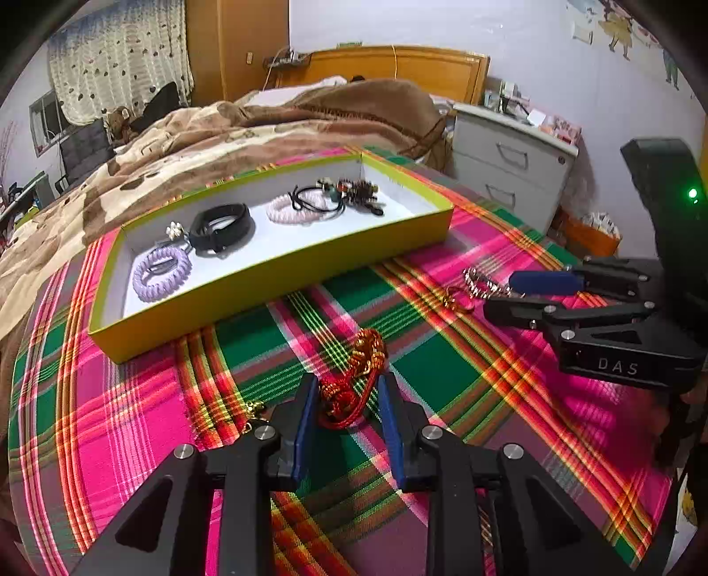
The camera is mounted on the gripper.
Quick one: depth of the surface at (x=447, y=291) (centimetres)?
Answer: 17.9
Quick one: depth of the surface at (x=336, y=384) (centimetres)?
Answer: 13.0
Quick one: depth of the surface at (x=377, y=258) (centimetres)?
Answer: 19.3
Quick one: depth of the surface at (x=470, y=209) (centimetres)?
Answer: 26.2
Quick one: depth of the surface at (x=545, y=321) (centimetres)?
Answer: 11.7
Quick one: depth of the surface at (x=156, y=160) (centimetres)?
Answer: 66.5
